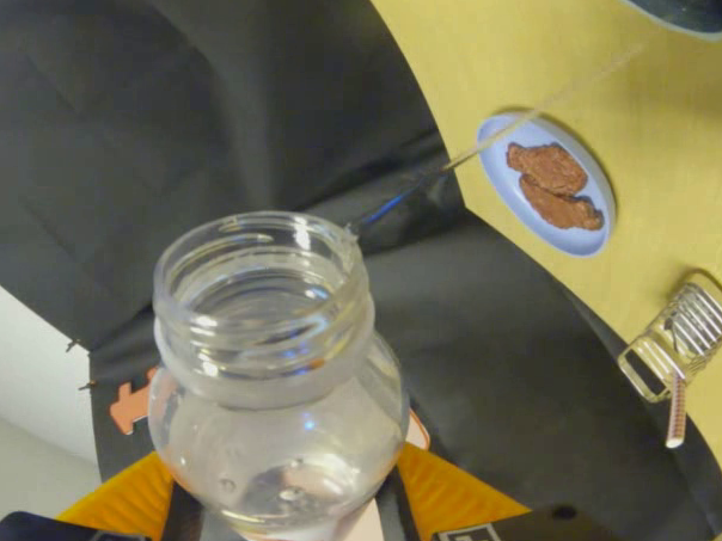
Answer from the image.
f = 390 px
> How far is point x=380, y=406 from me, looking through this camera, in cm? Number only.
9.4
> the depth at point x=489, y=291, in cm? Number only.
70.8
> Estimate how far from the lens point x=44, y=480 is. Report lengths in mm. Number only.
1775
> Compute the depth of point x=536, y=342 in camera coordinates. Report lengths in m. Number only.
0.617
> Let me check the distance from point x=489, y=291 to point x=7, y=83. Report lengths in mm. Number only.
1139
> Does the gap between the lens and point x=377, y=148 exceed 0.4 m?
Yes.
